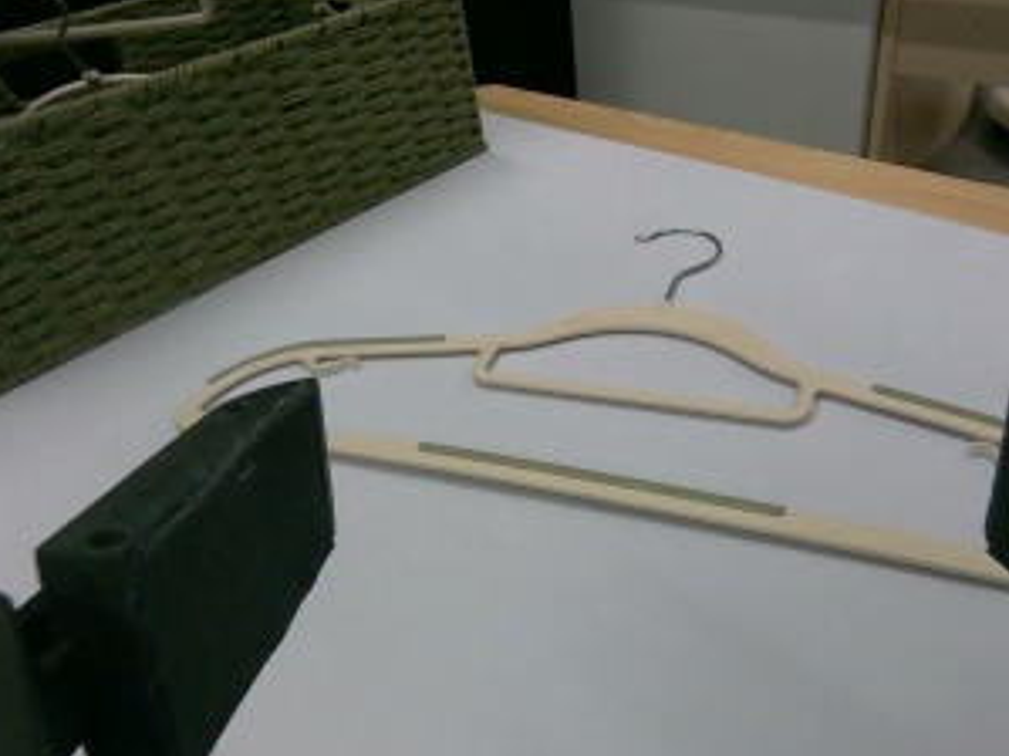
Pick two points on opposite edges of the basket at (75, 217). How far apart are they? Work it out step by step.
Physical size ~ 11.6 cm
Opposite edges: (123, 86), (222, 281)
Size in the image = sqrt((222 - 123)**2 + (281 - 86)**2) = 219 px
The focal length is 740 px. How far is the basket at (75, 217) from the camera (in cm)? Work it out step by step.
Depth = focal length * physical size / size in the image = 740 * 11.6 / 219 = 39.2 cm
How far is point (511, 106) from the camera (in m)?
0.691
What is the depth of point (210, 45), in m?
0.618
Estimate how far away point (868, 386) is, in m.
0.309
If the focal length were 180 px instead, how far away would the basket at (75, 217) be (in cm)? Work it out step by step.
Depth = focal length * physical size / size in the image = 180 * 11.6 / 219 = 9.5 cm
